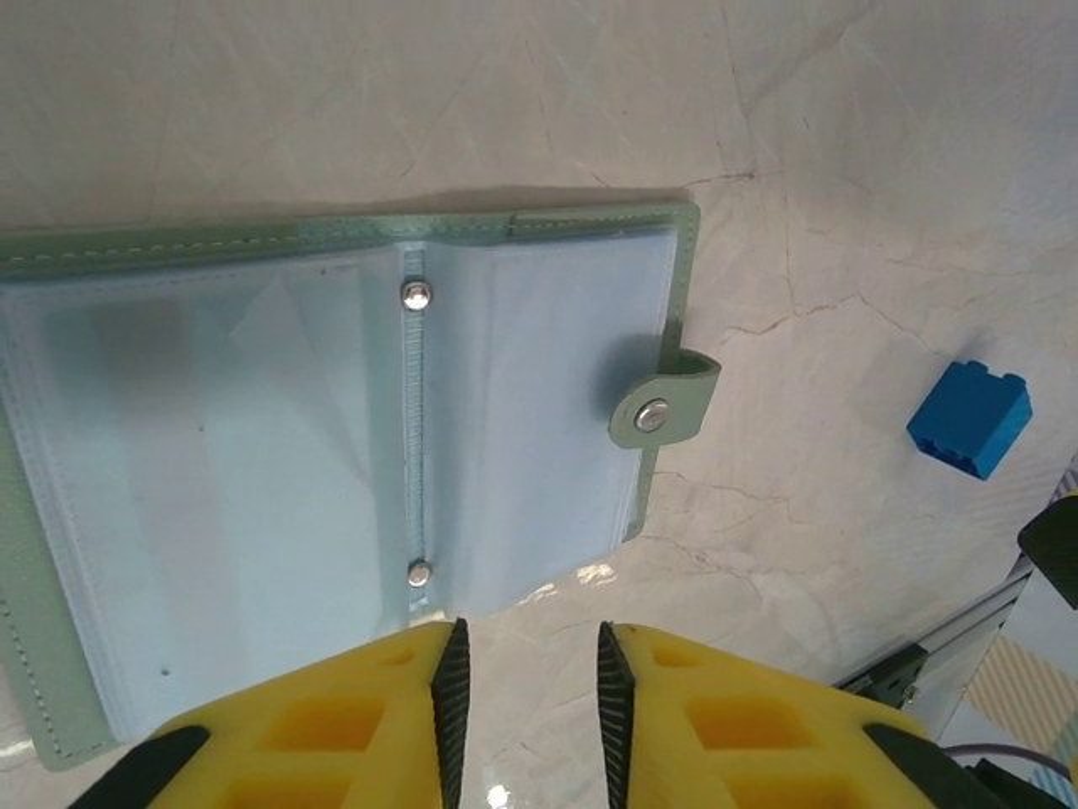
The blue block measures 0.04 m across.
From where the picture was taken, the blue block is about 0.29 m away.
